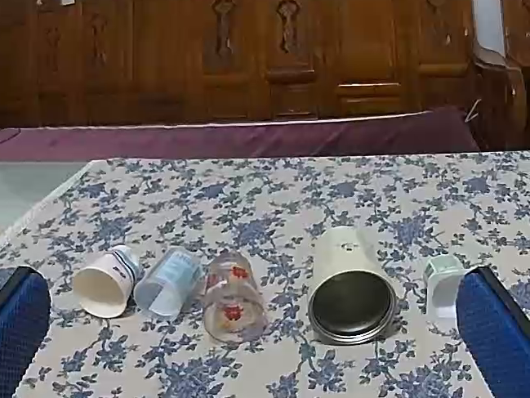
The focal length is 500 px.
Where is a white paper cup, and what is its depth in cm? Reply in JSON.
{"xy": [103, 284], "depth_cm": 55.6}
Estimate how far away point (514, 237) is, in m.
0.620
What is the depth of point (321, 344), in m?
0.490
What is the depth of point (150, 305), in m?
0.558
